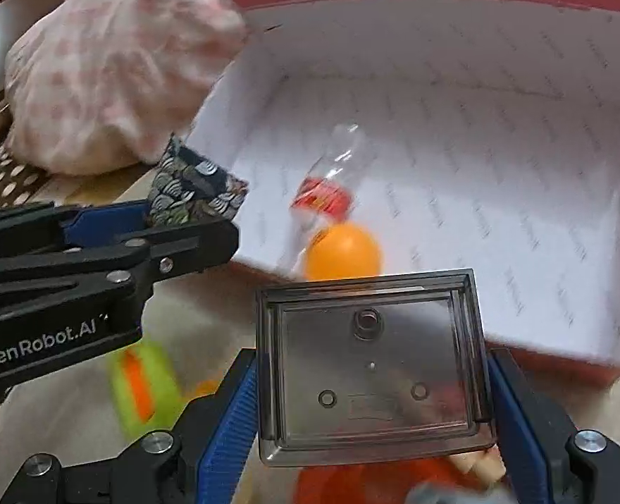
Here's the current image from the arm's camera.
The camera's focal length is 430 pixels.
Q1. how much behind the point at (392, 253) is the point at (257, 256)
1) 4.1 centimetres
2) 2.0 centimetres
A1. 1)

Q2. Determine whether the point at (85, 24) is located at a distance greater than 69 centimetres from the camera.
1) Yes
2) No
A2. 2)

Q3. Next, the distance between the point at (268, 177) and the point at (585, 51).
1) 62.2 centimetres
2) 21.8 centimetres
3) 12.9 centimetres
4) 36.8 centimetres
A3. 2)

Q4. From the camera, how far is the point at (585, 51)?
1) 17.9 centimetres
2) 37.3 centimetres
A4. 1)

